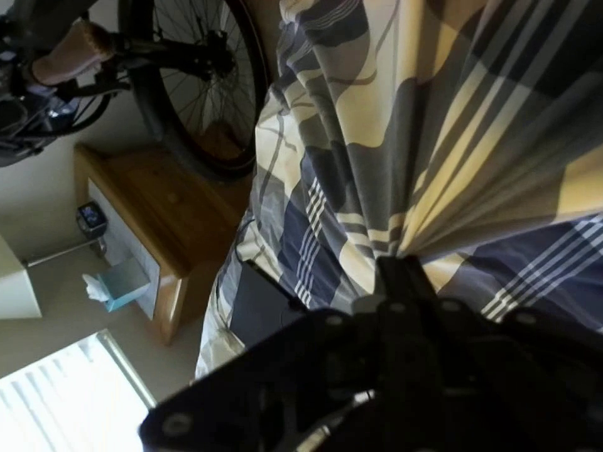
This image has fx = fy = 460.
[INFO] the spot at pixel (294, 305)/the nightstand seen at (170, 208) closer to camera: the spot at pixel (294, 305)
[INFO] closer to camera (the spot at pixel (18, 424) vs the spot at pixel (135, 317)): the spot at pixel (18, 424)
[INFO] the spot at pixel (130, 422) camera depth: 1.73 m
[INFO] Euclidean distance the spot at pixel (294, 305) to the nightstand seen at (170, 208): 0.94 m
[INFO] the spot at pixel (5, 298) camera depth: 1.66 m
